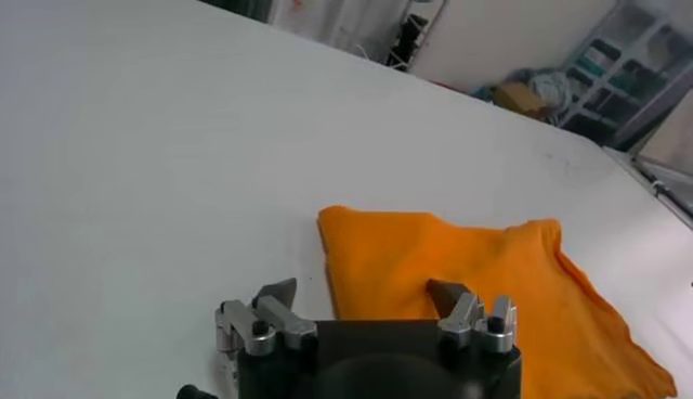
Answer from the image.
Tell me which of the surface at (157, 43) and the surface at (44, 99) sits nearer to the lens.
surface at (44, 99)

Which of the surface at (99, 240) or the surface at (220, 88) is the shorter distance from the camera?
surface at (99, 240)

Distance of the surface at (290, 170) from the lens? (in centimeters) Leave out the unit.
29.6

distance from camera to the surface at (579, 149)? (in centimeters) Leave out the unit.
73.6

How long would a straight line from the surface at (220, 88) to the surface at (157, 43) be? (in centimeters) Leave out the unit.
7.8

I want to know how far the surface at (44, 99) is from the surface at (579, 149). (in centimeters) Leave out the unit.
84.8

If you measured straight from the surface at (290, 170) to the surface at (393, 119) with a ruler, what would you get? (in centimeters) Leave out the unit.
19.8

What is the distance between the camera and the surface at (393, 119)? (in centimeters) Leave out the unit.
44.6

